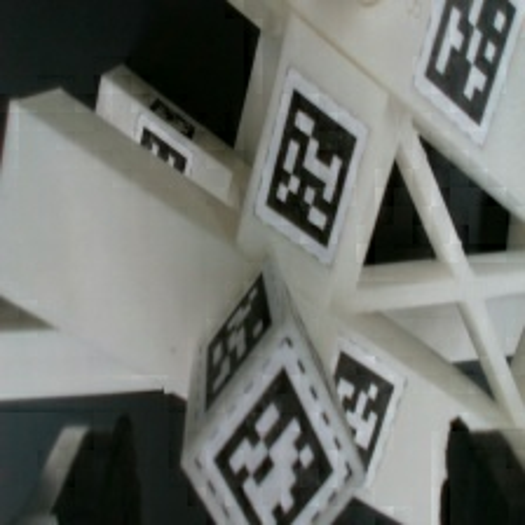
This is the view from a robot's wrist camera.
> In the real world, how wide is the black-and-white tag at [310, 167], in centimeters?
Best guess: 2.5 cm.
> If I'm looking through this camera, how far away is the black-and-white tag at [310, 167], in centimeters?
10.5 cm.
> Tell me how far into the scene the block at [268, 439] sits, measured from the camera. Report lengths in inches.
Roughly 3.2 in.
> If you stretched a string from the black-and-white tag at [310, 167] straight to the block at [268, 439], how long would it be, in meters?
The distance is about 0.045 m.
